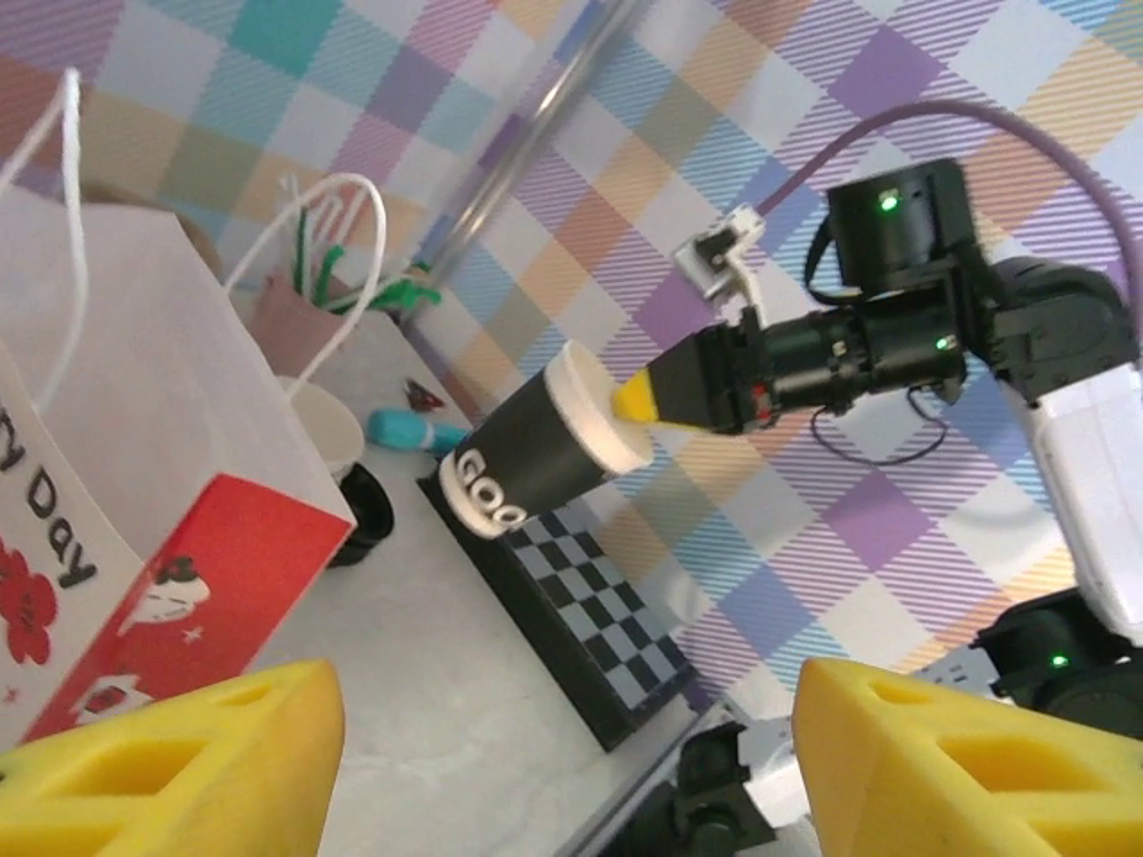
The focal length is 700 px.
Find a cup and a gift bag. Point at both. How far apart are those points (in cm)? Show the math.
Cup: at (554, 441), depth ≈ 39.0 cm
Gift bag: at (120, 338), depth ≈ 35.1 cm
Offset across the image ≈ 22.5 cm
Depth offset = 39.0 - 35.1 = 3.9 cm
Straight-line distance = √(offset across the image² + depth offset²) = √(22.5² + 3.9²) = 22.8 cm
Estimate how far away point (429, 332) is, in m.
1.122
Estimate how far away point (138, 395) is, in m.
0.348
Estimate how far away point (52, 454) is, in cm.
21.8
